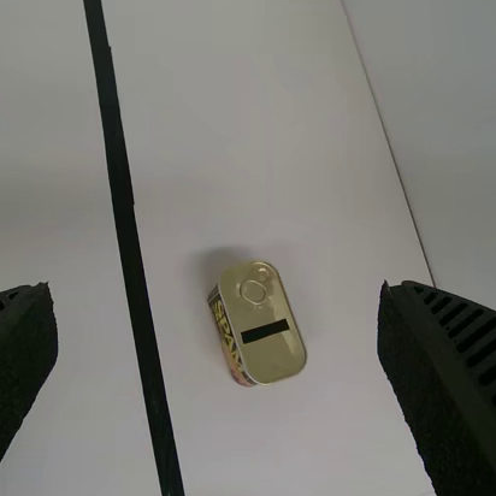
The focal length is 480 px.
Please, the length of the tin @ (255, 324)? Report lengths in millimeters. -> 101mm or so.
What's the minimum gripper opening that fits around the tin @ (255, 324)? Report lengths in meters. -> The tin @ (255, 324): about 0.064m.
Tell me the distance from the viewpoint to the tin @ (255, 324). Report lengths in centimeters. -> Somewhere near 38.7cm.
